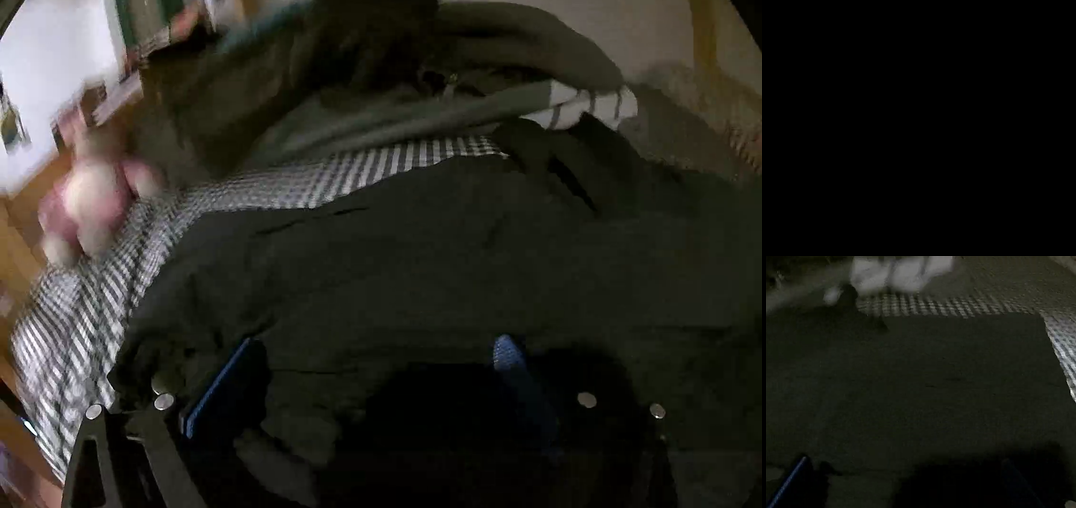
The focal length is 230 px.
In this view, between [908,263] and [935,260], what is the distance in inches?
2.12

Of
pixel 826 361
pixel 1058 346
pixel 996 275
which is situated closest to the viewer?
pixel 826 361

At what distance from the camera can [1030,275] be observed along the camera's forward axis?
0.531 m

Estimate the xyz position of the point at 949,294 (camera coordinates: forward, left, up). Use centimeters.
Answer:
(38.7, -5.2, 15.8)

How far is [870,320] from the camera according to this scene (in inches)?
9.69

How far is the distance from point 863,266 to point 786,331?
0.210m

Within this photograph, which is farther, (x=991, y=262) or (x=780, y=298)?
(x=991, y=262)

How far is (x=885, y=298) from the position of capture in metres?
0.382

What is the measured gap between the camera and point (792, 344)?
0.709 feet

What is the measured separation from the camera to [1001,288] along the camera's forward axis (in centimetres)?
42.9

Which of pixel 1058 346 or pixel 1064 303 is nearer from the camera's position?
pixel 1058 346

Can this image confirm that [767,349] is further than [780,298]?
No

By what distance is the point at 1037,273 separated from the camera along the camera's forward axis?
1.823ft

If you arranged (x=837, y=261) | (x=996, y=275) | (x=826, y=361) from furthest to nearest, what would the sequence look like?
(x=996, y=275) → (x=837, y=261) → (x=826, y=361)

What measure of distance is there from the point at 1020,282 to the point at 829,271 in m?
0.424

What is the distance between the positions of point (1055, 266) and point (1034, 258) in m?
0.095

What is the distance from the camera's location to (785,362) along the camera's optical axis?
20.1cm

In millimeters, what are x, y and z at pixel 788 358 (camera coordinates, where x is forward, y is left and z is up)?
(204, 135, 26)

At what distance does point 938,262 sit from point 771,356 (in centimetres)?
34.0

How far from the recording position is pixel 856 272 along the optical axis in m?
0.365

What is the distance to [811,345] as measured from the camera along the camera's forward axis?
0.713 ft

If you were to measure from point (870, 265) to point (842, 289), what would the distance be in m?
0.108

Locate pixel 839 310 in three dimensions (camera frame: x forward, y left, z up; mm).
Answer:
(257, 99, 89)
